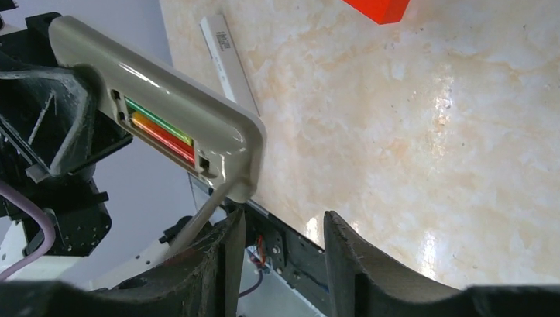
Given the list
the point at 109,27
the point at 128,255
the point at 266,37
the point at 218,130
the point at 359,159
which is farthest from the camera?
the point at 128,255

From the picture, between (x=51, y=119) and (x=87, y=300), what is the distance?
0.653ft

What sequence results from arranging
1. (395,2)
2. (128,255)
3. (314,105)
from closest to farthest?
(395,2)
(314,105)
(128,255)

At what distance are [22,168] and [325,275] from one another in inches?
14.29

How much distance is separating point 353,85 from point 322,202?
16.2 centimetres

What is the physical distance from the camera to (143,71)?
0.496 ft

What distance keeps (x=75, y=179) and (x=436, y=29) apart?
0.328 m

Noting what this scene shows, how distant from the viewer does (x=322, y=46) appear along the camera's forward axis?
33.7 centimetres

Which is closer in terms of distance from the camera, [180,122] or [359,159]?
[180,122]

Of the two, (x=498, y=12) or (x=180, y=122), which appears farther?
(x=498, y=12)

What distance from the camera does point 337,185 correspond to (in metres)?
0.385

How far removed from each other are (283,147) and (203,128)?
312 mm

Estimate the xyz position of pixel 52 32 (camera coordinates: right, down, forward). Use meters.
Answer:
(-0.114, -0.063, 0.173)

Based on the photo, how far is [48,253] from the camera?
32.8 cm

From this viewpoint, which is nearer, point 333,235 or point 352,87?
point 333,235

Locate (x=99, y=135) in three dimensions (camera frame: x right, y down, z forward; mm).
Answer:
(-122, -16, 230)

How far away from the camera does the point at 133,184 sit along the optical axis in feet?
2.539

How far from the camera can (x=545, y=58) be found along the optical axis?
19.0 cm

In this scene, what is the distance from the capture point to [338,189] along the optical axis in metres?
0.387

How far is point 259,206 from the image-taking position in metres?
0.574

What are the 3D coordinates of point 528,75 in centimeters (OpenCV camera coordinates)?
(15.3, -5.1, 19.9)

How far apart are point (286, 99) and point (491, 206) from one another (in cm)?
25.2

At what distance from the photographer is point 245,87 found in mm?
474
